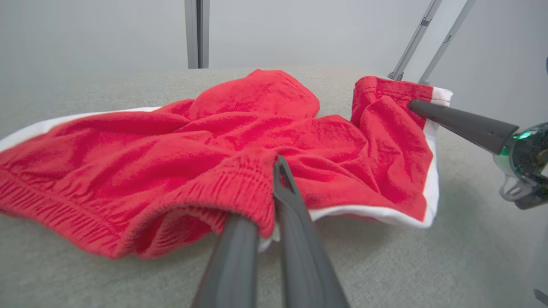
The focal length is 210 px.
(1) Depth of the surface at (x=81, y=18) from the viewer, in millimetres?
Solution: 447 mm.
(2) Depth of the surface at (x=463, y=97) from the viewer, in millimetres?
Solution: 1010 mm.
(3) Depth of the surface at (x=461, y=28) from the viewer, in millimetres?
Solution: 942 mm.
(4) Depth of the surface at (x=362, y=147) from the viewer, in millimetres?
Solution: 192 mm.
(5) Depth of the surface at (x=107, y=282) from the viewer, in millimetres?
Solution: 102 mm.
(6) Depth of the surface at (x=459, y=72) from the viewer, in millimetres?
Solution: 1005 mm.
